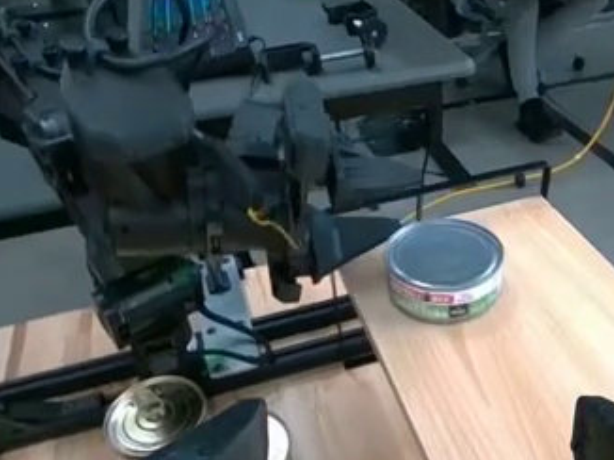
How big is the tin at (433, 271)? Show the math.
Physical size ≈ 8.0 cm
Edges: (388, 271), (501, 271)
Size in pixels = 501 − 388 = 113 px
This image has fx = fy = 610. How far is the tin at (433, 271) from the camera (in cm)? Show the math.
Depth = focal length × physical size / size in pixels = 610 × 8.0 / 113 = 43.2 cm
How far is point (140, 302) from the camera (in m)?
0.480
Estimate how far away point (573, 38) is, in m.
3.487
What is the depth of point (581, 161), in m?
2.639
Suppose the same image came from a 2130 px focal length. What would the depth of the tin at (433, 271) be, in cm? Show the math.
Depth = focal length × physical size / size in pixels = 2130 × 8.0 / 113 = 150.8 cm
